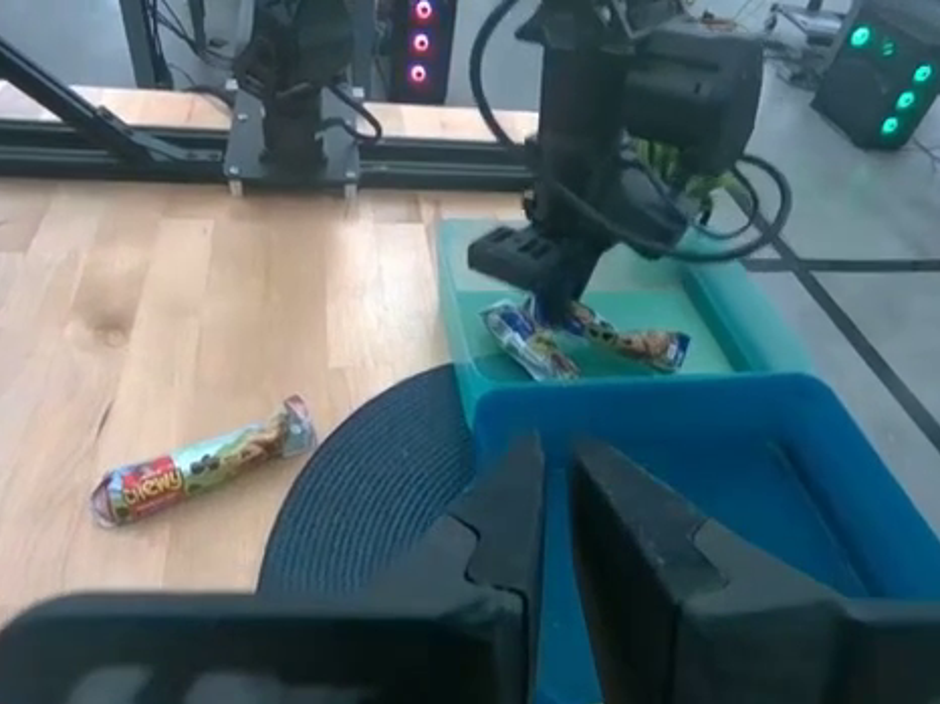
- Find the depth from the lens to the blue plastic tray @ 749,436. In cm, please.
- approx. 50.0 cm
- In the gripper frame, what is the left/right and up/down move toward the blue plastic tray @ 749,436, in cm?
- right 18.8 cm / down 17.6 cm
